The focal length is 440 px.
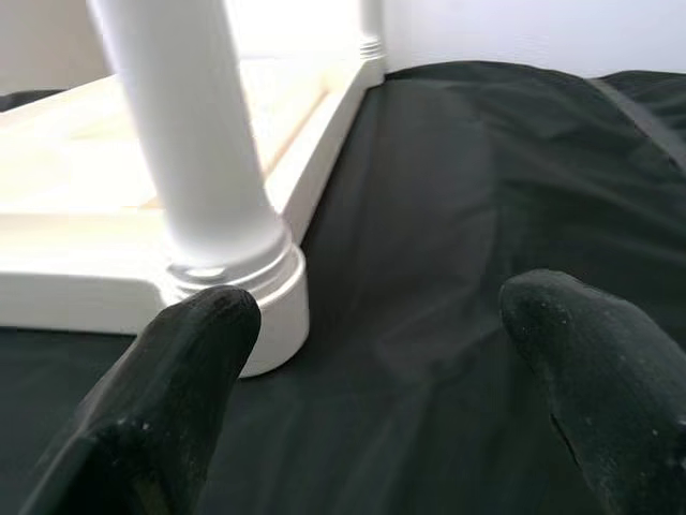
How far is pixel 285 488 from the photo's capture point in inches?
5.39

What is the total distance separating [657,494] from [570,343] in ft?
0.077

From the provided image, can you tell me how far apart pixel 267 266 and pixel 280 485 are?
0.253 feet

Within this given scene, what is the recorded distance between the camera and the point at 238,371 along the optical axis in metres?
0.091

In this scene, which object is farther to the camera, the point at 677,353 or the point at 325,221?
the point at 325,221

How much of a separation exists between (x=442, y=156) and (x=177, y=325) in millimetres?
344

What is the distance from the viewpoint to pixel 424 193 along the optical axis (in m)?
0.325

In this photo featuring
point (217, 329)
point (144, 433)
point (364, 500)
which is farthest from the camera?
point (364, 500)

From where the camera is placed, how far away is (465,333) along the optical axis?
19.6 cm

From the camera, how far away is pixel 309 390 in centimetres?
17.2

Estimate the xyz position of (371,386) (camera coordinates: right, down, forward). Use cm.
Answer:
(1.1, 5.3, 17.2)

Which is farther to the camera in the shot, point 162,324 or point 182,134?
point 182,134

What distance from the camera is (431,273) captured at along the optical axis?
23.8 cm

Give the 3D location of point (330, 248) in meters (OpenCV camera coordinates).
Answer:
(-0.008, -0.002, 0.267)

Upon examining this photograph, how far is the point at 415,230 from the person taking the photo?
0.281 m

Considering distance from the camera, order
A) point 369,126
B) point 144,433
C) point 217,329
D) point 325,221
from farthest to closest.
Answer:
point 369,126 → point 325,221 → point 217,329 → point 144,433

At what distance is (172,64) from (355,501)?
0.146 meters

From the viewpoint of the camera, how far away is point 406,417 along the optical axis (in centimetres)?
15.9

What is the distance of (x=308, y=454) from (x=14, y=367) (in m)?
0.145

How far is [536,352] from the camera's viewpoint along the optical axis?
87mm

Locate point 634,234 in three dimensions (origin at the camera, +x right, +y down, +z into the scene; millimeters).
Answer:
(180, -11, 267)

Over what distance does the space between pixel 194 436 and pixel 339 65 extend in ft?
1.963
